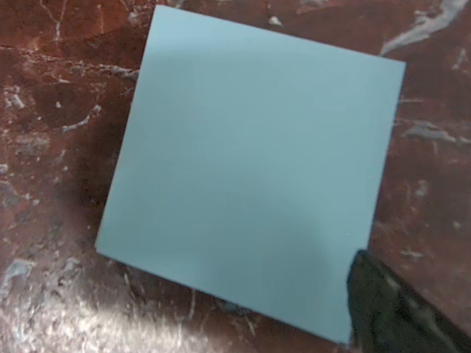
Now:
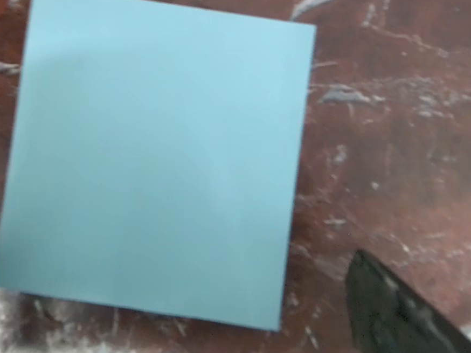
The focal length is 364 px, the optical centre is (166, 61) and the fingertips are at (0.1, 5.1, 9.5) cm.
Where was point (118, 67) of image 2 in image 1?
[218, 79]
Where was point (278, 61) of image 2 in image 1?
[364, 91]
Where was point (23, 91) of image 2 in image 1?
[137, 91]
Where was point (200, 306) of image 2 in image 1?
[270, 305]
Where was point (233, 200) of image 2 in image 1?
[312, 213]
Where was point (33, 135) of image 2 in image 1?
[143, 128]
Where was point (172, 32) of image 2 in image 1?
[267, 54]
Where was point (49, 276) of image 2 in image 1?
[141, 251]
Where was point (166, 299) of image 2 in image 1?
[239, 292]
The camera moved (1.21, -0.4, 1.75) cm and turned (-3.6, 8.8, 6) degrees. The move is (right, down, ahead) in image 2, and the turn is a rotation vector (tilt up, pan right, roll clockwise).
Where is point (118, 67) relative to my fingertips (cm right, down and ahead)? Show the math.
In image 1: (218, 79)
Lens distortion: small
Without the rotation = (218, 79) rotated by (3.6, -8.8, -6) degrees = (162, 53)
Parallax in x = 162 - 118 = 44 px
Pixels from centre = 162 - 166 = -4 px
Depth = (focal length * move right - pixels from centre * move ahead) / parallax = (364 * 1.21 - (-4) * 1.75) / 44 = (440.44 - (-7)) / 44 = 447.44 / 44 = 10.2 cm
Right of the camera = (x - centre x) * depth / focal length = (118 - 166) * 10.2 / 364 = -1.3 cm
Down from the camera = (y - centre y) * depth / focal length = (67 - 61) * 10.2 / 364 = 0.2 cm
Offset = (right, down, depth) - fingertips = (-1.3, 0.2, 10.2) - (0.1, 5.1, 9.5) = (-1.4, -4.9, 0.7) cm
Is that point where the fingertips would close? no
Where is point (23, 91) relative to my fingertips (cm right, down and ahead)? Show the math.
In image 1: (137, 91)
Lens distortion: small
Without the rotation = (137, 91) rotated by (3.6, -8.8, -6) degrees = (82, 74)
Parallax in x = 82 - 23 = 59 px
Pixels from centre = 82 - 166 = -84 px
Depth = (focal length * move right - pixels from centre * move ahead) / parallax = (364 * 1.21 - (-84) * 1.75) / 59 = (440.44 - (-147)) / 59 = 587.44 / 59 = 10.0 cm
Right of the camera = (x - centre x) * depth / focal length = (23 - 166) * 10.0 / 364 = -3.9 cm
Down from the camera = (y - centre y) * depth / focal length = (91 - 61) * 10.0 / 364 = 0.8 cm
Offset = (right, down, depth) - fingertips = (-3.9, 0.8, 10.0) - (0.1, 5.1, 9.5) = (-4.0, -4.3, 0.5) cm
Is that point where the fingertips would close? no
